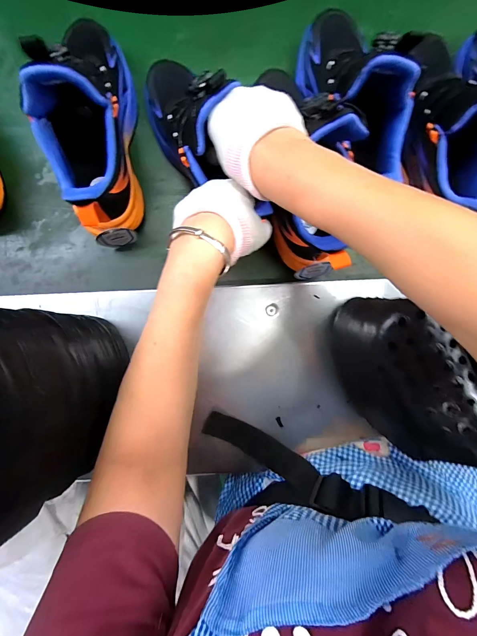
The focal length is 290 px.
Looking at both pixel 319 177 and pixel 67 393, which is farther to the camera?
pixel 67 393

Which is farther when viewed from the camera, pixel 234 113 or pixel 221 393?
pixel 221 393

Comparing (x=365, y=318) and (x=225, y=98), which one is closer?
(x=225, y=98)

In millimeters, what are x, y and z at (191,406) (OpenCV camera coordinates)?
(-43, 82, 273)

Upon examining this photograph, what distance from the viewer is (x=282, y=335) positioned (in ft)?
1.223

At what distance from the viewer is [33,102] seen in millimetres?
265

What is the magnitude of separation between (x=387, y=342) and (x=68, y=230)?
0.402m

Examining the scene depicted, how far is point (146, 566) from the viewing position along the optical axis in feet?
0.608

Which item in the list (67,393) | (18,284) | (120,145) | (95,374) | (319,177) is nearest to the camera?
(319,177)

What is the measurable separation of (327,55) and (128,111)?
0.244 meters

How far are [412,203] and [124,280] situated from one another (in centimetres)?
34.4

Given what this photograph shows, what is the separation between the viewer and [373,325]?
0.278m

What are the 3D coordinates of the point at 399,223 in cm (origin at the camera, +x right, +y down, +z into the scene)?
(9.6, -5.6, 17.6)

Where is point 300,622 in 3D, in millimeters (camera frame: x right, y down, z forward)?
(30, 146, 142)

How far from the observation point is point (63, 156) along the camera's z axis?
1.061 feet

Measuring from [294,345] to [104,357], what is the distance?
0.725 feet

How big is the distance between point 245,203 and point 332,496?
0.914ft

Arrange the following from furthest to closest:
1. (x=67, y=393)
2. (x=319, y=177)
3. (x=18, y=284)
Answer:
(x=18, y=284) > (x=67, y=393) > (x=319, y=177)

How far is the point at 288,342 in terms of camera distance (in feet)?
1.225

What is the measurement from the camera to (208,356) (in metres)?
0.370

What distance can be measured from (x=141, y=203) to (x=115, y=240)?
5.8 cm

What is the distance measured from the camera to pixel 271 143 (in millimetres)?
228

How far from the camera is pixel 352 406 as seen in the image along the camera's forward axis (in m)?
0.373
